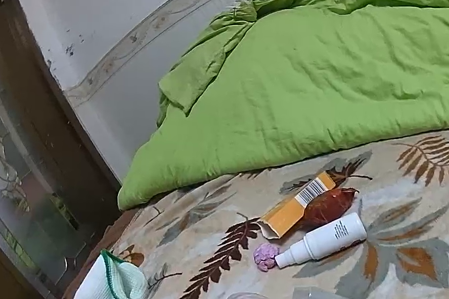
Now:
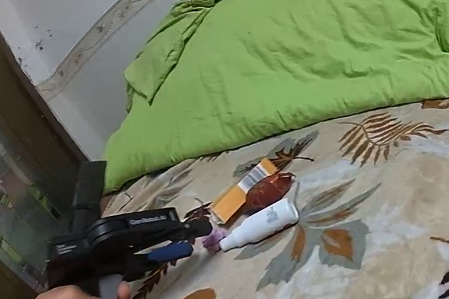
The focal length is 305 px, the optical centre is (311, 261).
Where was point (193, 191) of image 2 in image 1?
[234, 206]
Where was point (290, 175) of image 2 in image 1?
[353, 190]
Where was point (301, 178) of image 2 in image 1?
[363, 195]
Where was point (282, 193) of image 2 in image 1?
[344, 209]
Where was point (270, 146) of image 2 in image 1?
[318, 165]
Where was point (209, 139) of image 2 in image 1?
[251, 154]
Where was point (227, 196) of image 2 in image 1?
[283, 209]
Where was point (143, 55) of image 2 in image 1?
[179, 66]
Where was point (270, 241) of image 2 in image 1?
[335, 259]
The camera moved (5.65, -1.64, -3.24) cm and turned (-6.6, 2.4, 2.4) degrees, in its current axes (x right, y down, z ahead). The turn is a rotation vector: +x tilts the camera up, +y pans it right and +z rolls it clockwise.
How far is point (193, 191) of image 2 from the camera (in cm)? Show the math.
Match in image 1: (234, 206)
Lens distortion: too large to triangulate
Estimated depth ≈ 49.5 cm
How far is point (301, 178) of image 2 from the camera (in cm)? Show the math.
Match in image 1: (363, 195)
Lens distortion: small
Without the rotation = (363, 195) rotated by (6.6, -2.4, -2.4) degrees = (348, 156)
Disparity in x = 348 - 301 = 47 px
Pixels from centre = 348 - 311 = 37 px
Depth = (focal length × move right - pixels from centre × move ahead) / disparity = (305 × 5.65 - 37 × (-3.24)) / 47 = (1723.25 - (-119.88)) / 47 = 1843.13 / 47 = 39.2 cm
